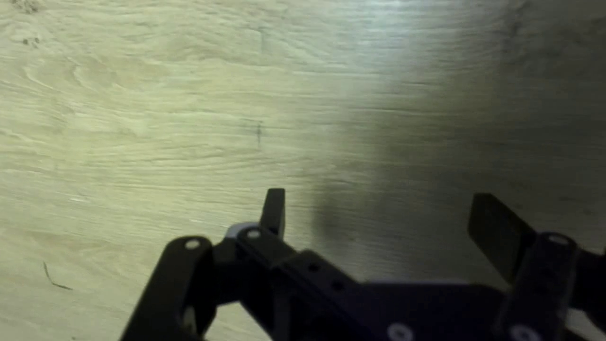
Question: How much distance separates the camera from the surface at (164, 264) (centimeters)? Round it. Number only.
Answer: 10

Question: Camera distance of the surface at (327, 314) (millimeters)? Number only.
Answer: 79

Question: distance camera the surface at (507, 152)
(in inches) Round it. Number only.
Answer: 8

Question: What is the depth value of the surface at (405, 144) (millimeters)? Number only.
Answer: 215

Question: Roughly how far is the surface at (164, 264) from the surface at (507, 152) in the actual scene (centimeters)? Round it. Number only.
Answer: 19

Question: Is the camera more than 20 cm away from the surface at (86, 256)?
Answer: yes

